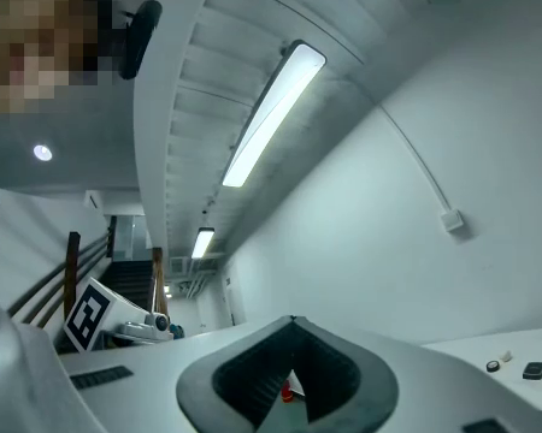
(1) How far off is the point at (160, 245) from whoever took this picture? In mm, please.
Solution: 2969 millimetres
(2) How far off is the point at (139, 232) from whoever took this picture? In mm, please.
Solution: 4604 millimetres
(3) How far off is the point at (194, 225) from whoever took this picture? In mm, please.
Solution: 3043 millimetres
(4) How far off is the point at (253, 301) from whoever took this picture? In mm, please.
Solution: 2614 millimetres
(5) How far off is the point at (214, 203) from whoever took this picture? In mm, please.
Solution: 2591 millimetres
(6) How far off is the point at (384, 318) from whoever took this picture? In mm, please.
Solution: 878 millimetres
